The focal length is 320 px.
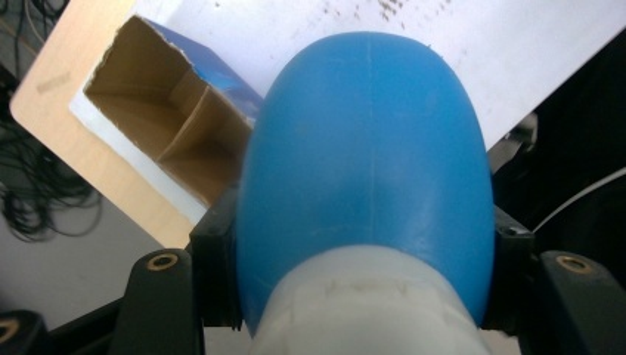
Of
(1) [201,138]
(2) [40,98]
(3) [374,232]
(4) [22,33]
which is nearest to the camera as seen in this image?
(3) [374,232]

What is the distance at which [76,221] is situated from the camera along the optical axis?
1.222 metres

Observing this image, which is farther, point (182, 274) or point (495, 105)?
point (495, 105)

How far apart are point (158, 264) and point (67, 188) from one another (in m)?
1.422

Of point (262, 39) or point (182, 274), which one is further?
point (262, 39)

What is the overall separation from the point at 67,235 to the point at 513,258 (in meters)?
1.551

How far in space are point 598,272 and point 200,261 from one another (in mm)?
85

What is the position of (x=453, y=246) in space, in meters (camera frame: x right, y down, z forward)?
(0.030, 0.015, 0.067)

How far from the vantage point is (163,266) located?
6.7 cm

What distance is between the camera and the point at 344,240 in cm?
6.4

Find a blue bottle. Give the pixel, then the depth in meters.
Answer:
(365,184), 0.066 meters

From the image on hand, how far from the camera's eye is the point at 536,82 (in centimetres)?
42.5

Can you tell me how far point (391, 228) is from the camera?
2.51 inches

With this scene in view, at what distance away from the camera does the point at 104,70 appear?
1.036 ft

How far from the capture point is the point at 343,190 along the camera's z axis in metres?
0.066

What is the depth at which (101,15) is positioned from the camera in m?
0.470

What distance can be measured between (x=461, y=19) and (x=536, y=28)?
0.316ft

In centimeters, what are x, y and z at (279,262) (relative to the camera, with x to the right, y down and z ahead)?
(-0.7, 1.8, 6.7)
